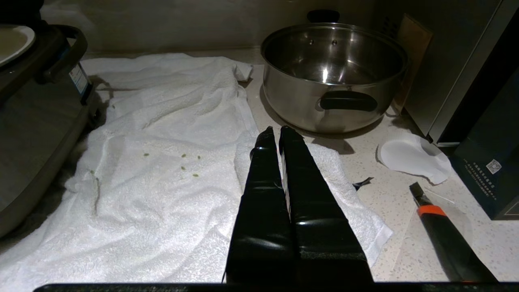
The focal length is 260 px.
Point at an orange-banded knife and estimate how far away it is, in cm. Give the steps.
Position in the image: (442, 227)
Opposite edges: (434, 248), (458, 230)
Span in the image = √((458 - 434)² + (248 - 230)²) = 30 px
Physical span ≈ 3.5 cm
Depth = focal length × physical span / span in the image = 260 × 3.5 / 30 = 30.3 cm
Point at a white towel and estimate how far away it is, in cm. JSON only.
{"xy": [162, 162], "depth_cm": 39.8}
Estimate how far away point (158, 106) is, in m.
0.480
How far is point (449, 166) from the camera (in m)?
0.380
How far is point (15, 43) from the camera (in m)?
0.317
